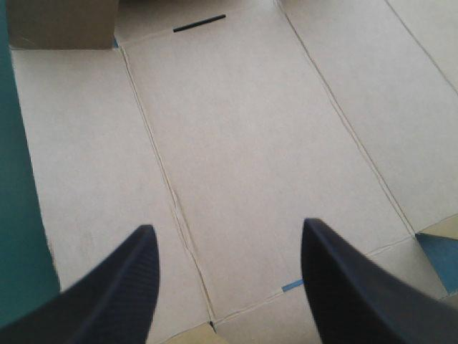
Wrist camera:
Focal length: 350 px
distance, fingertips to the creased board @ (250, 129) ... 223 mm
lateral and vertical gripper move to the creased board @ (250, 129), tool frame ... 24 mm to the right and 25 mm down
